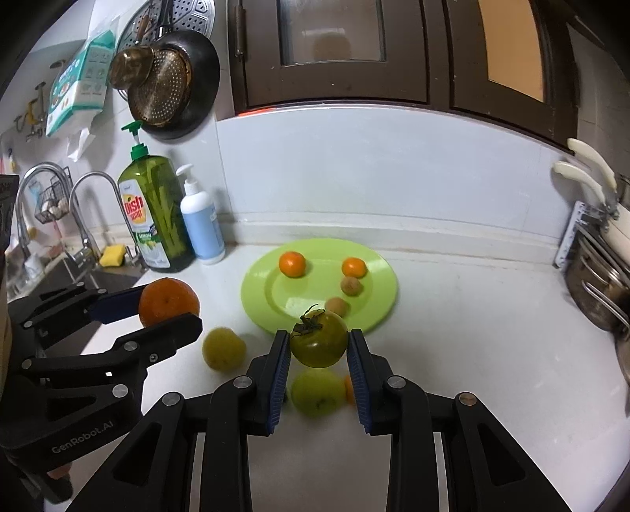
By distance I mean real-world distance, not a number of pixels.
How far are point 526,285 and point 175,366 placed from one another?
569 mm

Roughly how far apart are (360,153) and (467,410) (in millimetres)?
370

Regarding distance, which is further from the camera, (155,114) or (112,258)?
(112,258)

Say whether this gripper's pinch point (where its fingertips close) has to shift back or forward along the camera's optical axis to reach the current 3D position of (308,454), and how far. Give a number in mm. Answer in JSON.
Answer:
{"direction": "forward", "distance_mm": 44}

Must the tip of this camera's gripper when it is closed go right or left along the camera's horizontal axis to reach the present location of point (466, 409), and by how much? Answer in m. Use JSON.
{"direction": "right", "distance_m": 0.047}

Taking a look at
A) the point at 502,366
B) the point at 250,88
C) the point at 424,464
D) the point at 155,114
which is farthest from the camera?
the point at 250,88

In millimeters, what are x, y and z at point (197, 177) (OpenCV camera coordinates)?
(-237, -182, 411)

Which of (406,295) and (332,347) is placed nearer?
(332,347)

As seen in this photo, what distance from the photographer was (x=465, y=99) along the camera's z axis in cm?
29.4

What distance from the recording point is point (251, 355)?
267 millimetres

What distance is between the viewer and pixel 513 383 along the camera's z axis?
0.194 metres

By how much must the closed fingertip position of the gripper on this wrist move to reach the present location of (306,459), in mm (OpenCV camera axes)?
(-12, 132, 40)

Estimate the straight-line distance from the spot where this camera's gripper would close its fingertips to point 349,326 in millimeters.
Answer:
153

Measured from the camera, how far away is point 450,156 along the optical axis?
1.039ft

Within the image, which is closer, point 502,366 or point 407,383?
point 407,383

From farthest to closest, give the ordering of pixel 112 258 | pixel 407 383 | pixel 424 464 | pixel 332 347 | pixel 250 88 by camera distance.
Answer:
pixel 112 258 > pixel 250 88 > pixel 332 347 > pixel 407 383 > pixel 424 464

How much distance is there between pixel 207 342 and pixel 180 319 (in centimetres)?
13.6

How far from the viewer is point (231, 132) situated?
0.351m

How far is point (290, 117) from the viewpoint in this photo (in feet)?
1.070

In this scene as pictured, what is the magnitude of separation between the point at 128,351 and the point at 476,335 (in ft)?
1.137

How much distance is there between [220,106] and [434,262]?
47.3cm

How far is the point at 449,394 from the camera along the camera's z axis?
20.7cm

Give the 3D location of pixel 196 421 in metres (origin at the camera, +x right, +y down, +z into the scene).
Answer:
(-0.040, 0.050, 0.061)

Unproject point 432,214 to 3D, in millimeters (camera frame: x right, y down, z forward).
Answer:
(200, -98, 385)

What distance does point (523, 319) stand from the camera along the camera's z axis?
10.49 inches

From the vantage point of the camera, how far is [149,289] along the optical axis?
0.121m

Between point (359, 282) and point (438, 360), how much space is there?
14.5cm
